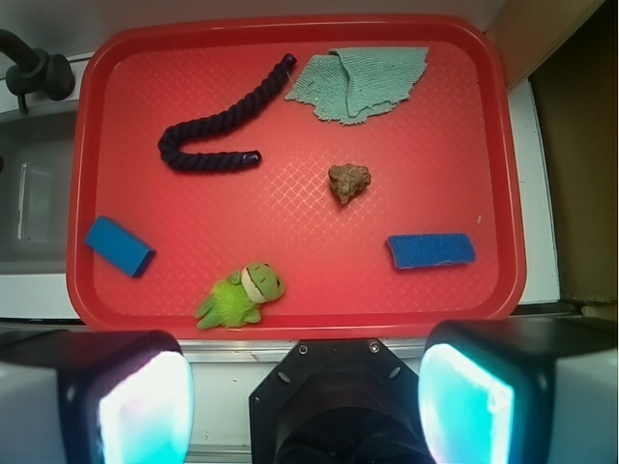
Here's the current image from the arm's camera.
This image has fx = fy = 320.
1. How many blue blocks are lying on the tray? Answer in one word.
Two
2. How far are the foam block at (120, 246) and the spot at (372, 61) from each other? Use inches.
11.7in
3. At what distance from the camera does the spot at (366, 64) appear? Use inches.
12.0in
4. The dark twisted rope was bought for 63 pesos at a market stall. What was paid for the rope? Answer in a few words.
63 pesos
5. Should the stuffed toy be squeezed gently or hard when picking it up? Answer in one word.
Gently
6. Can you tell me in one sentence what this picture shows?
A red tray beside a sink holds a dark rope, a green cloth, a brown lump, two blue blocks and a green stuffed toy, with a gripper's parts along the bottom edge.
